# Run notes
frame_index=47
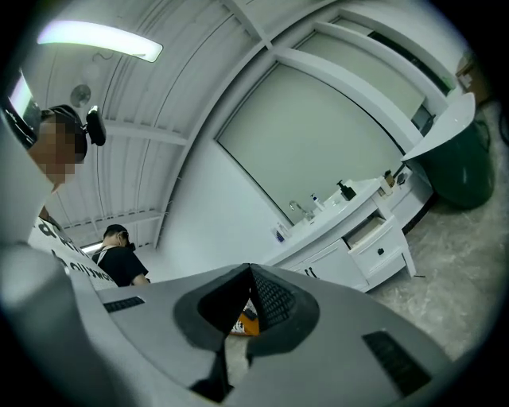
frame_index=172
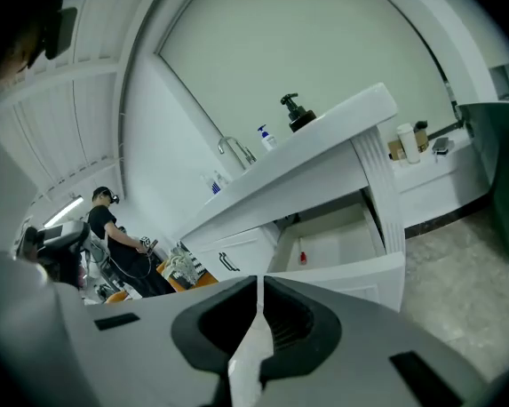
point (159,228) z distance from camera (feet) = 8
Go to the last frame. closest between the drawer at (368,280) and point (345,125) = drawer at (368,280)
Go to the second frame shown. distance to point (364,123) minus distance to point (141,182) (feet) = -6
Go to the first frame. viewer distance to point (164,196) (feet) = 7
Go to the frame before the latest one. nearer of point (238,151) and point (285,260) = point (285,260)
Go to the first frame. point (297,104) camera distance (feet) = 4
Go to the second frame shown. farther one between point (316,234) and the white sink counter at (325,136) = point (316,234)
